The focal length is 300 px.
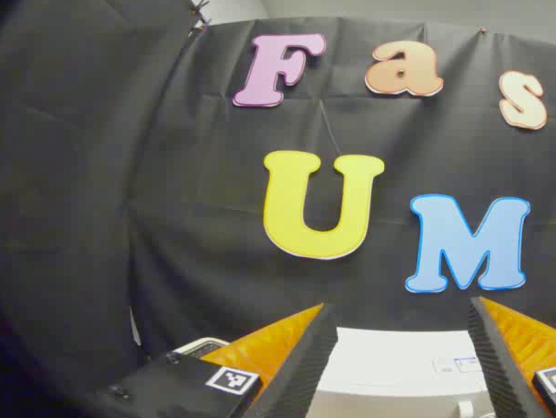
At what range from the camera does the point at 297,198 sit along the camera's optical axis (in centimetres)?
82.0

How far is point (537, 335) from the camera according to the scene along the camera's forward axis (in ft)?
0.256

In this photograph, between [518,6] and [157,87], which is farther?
[518,6]

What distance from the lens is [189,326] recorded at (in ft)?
2.945

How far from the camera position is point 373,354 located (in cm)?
52.6

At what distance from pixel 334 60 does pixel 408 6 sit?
171.5 cm

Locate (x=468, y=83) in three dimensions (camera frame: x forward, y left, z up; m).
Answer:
(0.716, -0.586, 0.466)

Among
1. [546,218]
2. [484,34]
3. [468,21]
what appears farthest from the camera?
[468,21]

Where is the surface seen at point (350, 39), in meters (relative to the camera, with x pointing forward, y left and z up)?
(0.881, -0.209, 0.693)

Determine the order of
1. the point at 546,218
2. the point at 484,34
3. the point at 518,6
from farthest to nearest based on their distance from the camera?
the point at 518,6
the point at 484,34
the point at 546,218

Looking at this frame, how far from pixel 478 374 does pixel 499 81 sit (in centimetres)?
98.6

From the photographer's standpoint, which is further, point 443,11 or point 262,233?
point 443,11

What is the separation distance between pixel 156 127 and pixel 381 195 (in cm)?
84.1

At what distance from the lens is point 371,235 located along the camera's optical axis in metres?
0.754

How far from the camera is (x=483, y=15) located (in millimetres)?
1414

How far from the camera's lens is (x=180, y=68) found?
41.56 inches

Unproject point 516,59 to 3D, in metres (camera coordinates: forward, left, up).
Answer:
(0.663, -0.809, 0.622)

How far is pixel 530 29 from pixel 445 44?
1761 mm

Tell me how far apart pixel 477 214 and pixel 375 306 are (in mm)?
409

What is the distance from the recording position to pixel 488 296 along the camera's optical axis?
2.056 ft

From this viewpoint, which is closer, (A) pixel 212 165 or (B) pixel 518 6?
(A) pixel 212 165

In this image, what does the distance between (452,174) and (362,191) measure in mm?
265

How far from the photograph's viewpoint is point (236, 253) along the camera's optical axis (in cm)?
84.5
